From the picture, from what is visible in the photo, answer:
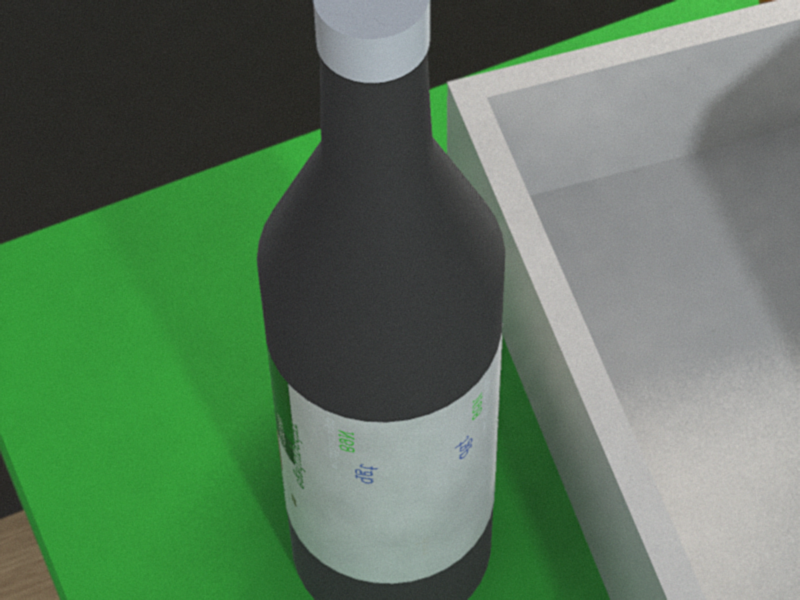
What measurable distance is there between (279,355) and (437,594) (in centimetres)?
14.8

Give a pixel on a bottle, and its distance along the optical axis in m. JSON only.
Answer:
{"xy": [383, 328], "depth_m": 0.596}

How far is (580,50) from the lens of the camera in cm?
81.6

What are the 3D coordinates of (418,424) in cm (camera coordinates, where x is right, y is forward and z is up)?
(0.6, 63.6, -3.9)

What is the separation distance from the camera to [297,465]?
26.87 inches

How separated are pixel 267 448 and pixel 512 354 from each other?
0.346ft

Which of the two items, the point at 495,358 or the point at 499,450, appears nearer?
the point at 495,358

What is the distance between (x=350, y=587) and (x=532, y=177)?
0.691ft

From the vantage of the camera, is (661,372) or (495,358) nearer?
(495,358)

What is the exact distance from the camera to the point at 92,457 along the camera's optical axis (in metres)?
0.800

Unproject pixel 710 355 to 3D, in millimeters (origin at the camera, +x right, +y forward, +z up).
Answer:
(124, 819, -22)

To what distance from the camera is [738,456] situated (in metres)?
0.792

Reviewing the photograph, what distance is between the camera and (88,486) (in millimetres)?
792

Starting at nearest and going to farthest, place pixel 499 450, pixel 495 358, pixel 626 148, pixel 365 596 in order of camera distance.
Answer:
pixel 495 358
pixel 365 596
pixel 499 450
pixel 626 148

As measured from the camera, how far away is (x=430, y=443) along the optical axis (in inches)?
25.52

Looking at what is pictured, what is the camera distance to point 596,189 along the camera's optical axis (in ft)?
2.844

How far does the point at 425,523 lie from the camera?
2.266 feet

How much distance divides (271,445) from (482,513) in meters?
0.115
